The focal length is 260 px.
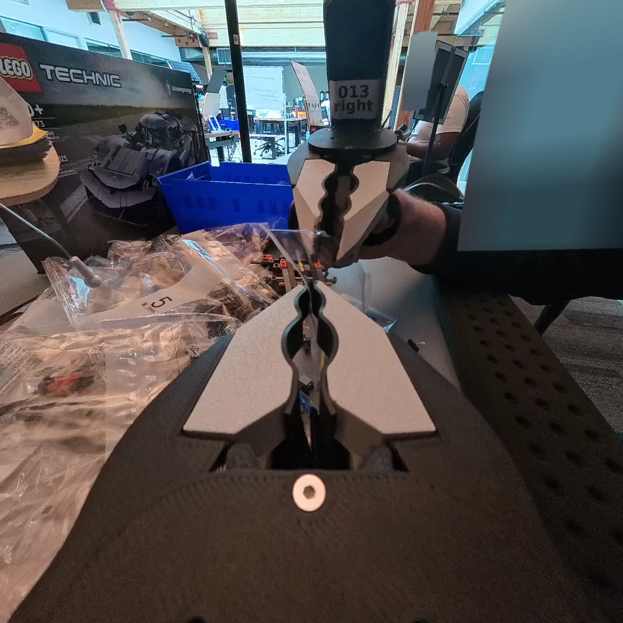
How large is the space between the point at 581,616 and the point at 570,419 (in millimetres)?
227

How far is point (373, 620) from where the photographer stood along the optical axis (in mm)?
36

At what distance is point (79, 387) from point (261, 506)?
0.241m

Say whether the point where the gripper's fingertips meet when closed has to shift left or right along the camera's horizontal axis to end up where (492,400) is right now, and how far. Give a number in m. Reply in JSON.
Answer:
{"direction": "right", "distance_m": 0.148}

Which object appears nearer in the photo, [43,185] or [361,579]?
[361,579]

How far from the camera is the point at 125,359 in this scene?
215 mm

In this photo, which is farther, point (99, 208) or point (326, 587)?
point (99, 208)

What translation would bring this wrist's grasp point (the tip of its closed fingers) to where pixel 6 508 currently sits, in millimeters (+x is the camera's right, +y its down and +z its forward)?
(-187, 136, 8)

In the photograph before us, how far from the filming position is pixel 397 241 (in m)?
0.284

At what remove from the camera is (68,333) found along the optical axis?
0.777 feet

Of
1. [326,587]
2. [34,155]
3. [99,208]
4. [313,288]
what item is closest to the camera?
[326,587]

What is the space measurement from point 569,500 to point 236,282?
33.3cm

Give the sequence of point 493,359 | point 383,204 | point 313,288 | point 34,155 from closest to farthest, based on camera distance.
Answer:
1. point 313,288
2. point 383,204
3. point 34,155
4. point 493,359

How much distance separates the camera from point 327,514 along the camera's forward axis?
0.152 ft

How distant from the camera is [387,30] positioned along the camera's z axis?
16.9 cm

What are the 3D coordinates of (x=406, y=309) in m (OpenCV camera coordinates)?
(0.125, -0.003, 0.344)

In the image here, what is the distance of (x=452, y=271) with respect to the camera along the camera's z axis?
0.327m

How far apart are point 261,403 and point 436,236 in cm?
29.8

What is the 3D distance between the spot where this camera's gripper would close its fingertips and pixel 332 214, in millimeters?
96

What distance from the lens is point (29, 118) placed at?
0.175 m

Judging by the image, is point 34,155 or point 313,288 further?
point 34,155

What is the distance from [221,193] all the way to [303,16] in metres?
6.592

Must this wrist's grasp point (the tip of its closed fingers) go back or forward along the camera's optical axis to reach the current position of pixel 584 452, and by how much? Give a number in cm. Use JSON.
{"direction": "forward", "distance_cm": 2.9}

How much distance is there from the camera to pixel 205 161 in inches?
25.09

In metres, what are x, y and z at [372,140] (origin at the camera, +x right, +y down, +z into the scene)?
(0.048, -0.134, 0.206)

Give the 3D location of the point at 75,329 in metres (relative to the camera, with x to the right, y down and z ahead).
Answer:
(-0.211, 0.016, 0.233)

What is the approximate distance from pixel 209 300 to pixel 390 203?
0.710ft
